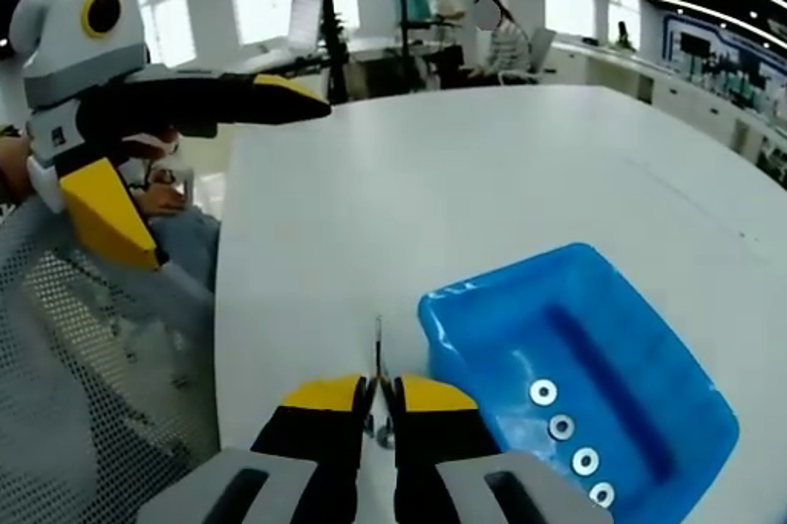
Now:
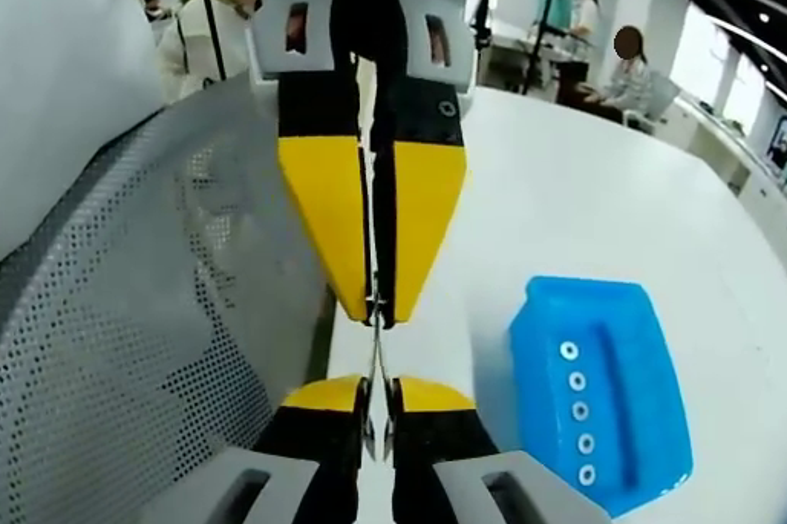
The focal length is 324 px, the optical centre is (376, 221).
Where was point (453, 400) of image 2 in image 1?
on the gripper
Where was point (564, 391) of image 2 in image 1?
[532, 405]
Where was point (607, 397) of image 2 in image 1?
[593, 385]
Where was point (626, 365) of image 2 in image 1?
[602, 338]
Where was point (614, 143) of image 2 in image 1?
[503, 105]
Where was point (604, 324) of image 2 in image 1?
[554, 302]
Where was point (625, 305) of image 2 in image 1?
[573, 273]
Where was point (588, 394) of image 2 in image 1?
[567, 394]
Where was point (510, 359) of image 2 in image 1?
hidden
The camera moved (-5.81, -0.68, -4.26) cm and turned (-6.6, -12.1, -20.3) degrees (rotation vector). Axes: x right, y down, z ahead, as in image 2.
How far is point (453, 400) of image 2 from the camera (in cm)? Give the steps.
Match in image 1: it moves with the camera, so can't triangulate
Estimated depth ≈ 8.2 cm
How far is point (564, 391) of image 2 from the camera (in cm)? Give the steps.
Match in image 1: (532, 405)
Lens distortion: too large to triangulate
Estimated depth ≈ 18.3 cm
